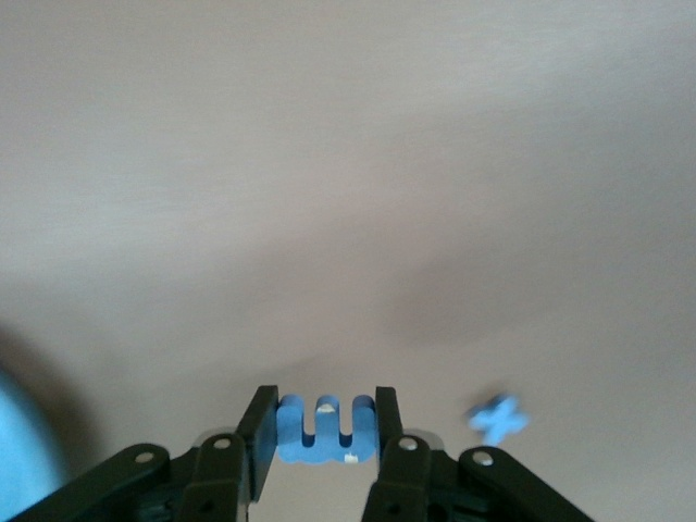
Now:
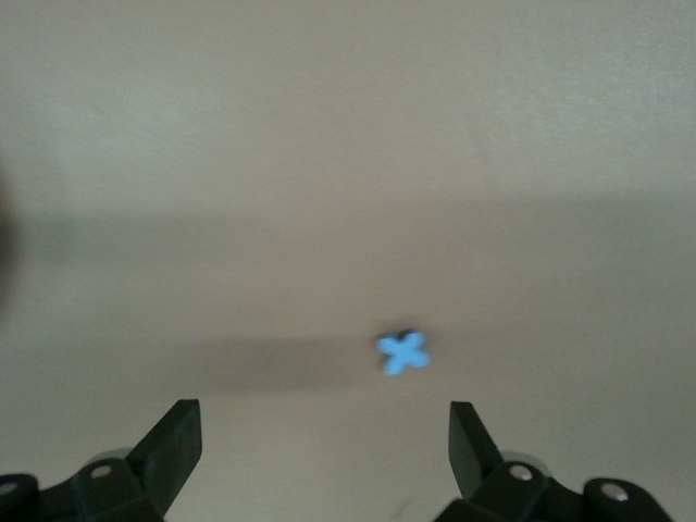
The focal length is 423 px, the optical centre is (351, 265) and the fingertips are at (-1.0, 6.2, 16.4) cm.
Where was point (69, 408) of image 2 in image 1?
out of view
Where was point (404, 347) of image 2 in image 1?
[498, 416]
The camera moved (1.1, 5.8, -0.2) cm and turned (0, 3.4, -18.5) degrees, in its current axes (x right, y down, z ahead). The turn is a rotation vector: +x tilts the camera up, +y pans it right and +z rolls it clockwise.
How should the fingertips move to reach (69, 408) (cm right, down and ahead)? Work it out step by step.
Match in image 1: out of view, so can't triangulate
Estimated depth: about 26.8 cm
Right of the camera: about -18.1 cm
Down from the camera: about 9.2 cm
Offset = (right, down, depth) - fingertips = (-18.1, 9.2, 26.8) - (-1.0, 6.2, 16.4) = (-17.1, 3.0, 10.4) cm
Between the fingers? no
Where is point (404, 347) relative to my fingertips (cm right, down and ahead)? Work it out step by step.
Match in image 1: (498, 416)
Lens distortion: small
With the camera's turn undone = (498, 416) rotated by (0, -3.4, 18.5) degrees = (417, 448)
Shift in y = 448 - 347 = 101 px
Pixels from centre = 448 - 265 = 183 px
Depth = (focal length * move down - pixels from centre * move ahead) / shift = (423 * 5.8 - 183 * (-0.2)) / 101 = (2453.4 - (-36.6)) / 101 = 2490 / 101 = 24.7 cm
Right of the camera = (x - centre x) * depth / focal length = (404 - 351) * 24.7 / 423 = 3.1 cm
Down from the camera = (y - centre y) * depth / focal length = (347 - 265) * 24.7 / 423 = 4.8 cm
Offset = (right, down, depth) - fingertips = (3.1, 4.8, 24.7) - (-1.0, 6.2, 16.4) = (4.1, -1.4, 8.3) cm
Between the fingers? no
